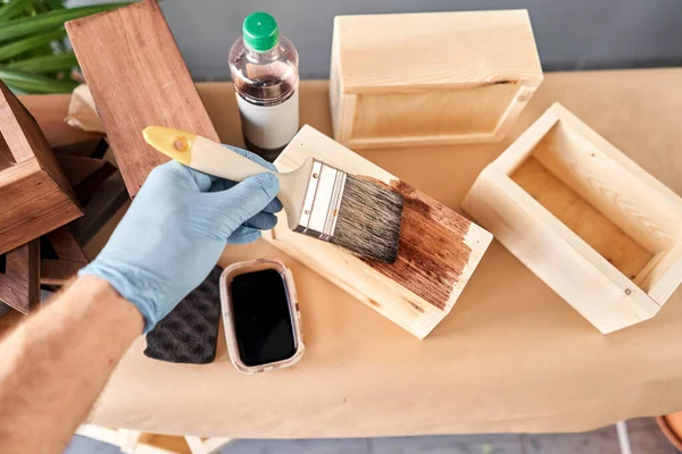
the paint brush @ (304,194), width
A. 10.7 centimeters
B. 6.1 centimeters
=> B
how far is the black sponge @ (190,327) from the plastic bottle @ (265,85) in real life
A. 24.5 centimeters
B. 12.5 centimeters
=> A
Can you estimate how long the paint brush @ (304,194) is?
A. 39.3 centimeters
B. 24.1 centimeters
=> B
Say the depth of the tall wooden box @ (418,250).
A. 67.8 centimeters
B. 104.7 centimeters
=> A
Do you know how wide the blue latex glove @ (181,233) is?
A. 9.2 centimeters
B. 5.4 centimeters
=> A
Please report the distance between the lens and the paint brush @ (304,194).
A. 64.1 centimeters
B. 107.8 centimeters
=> A
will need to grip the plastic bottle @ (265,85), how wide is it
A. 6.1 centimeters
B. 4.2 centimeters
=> A
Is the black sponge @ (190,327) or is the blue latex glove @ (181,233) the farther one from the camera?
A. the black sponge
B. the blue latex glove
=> A
